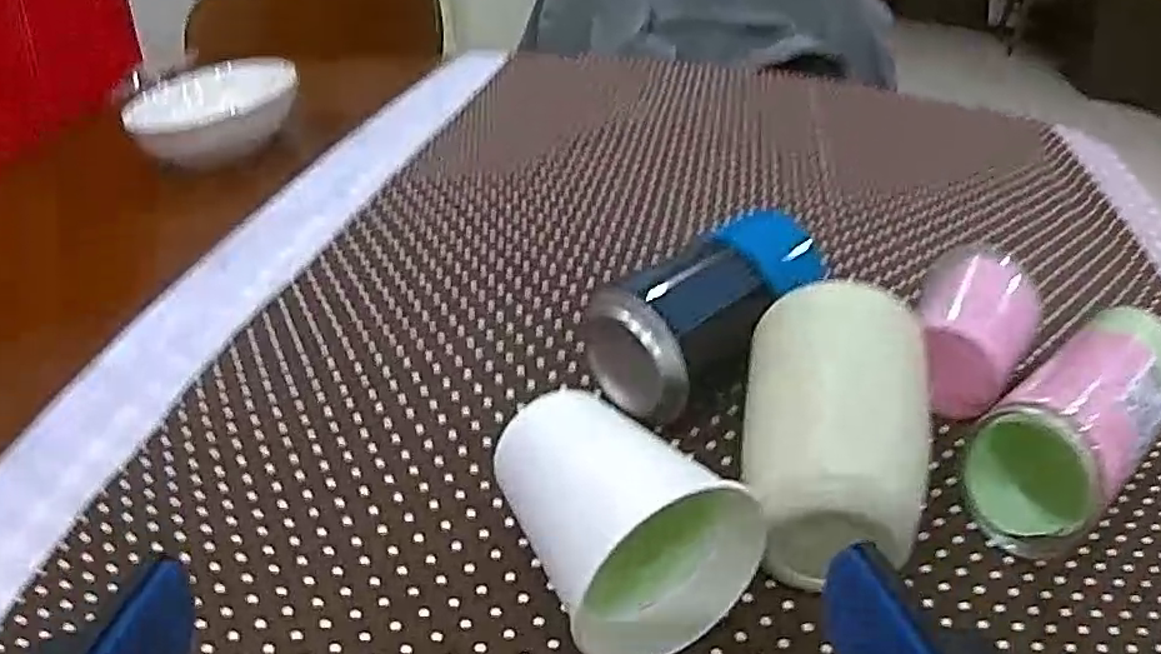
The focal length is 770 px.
Prompt: Between the white paper cup seen at (655, 564) and the pink cup seen at (981, 305), what's the distance (millimetres)? Return JSON.
Response: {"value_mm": 203}

Prompt: Please work out how wide the white paper cup seen at (655, 564) is. [millimetres] Return JSON.
Response: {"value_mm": 60}

Prompt: Where along the depth axis is the pink cup seen at (981, 305), counting from the camera (millimetres)? Return JSON.
Response: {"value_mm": 309}

